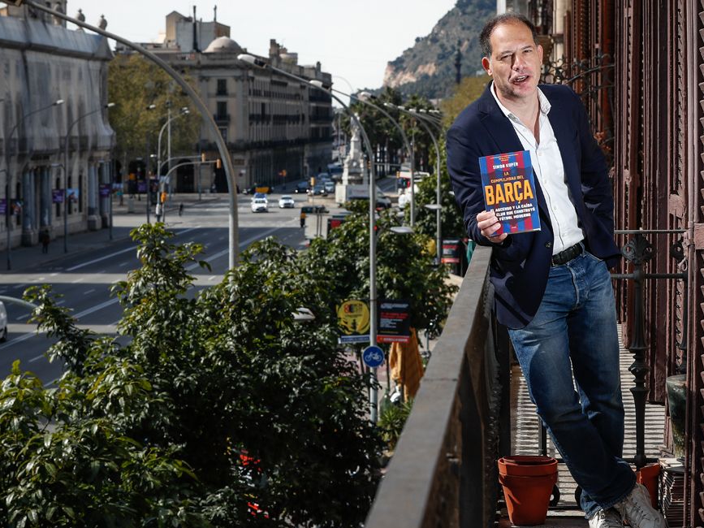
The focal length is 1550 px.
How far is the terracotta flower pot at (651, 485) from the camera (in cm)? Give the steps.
Opposite edges: (657, 462), (652, 506)
True size ~ 22.5 cm
Size in the image = sqrt((657 - 652)**2 + (506 - 462)**2) = 44 px
Depth = focal length * true size / size in the image = 1550 * 22.5 / 44 = 792.6 cm
